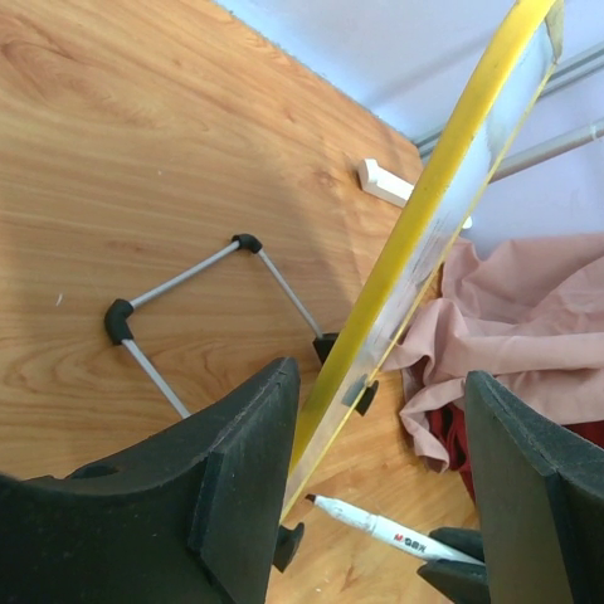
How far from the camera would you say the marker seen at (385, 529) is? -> 241 millimetres.
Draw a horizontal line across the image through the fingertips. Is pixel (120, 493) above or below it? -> Below.
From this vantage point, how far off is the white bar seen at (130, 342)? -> 286 millimetres.
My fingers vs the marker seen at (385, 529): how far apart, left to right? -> 2 millimetres to the right.
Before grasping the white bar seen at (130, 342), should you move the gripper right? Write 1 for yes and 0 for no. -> 0
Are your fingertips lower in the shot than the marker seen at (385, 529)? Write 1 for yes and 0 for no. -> 0.
